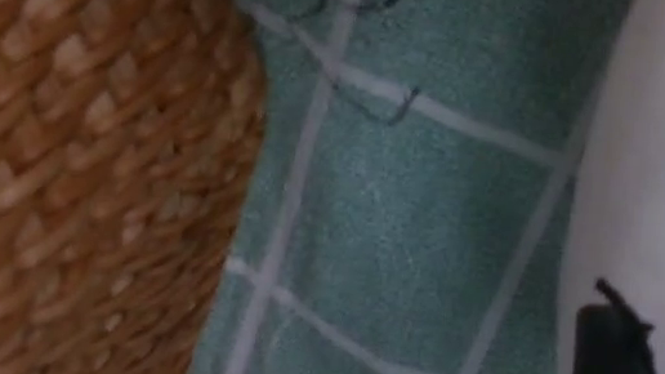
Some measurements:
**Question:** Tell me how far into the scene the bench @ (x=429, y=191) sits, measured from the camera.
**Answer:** 19.3 cm

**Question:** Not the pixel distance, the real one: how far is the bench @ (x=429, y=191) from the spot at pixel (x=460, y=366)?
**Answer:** 3.3 cm

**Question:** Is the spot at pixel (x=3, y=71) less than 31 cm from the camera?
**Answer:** yes

